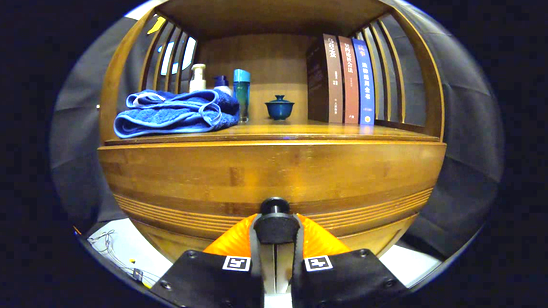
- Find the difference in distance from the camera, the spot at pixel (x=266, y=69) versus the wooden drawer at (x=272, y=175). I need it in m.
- Approximately 0.29 m.
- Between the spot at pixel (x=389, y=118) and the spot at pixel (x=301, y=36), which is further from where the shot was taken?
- The spot at pixel (x=301, y=36) sits farther back.
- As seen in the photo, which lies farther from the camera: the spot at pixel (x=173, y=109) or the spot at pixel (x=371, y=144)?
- Probably the spot at pixel (x=173, y=109).
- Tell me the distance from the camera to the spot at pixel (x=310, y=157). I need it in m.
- About 0.14 m from the camera.
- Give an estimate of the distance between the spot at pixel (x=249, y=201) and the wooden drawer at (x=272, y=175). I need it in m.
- roughly 0.04 m
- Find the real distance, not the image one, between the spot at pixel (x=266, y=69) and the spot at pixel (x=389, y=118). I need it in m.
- ~0.39 m
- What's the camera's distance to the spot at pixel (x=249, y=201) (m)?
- 0.15 m from the camera.
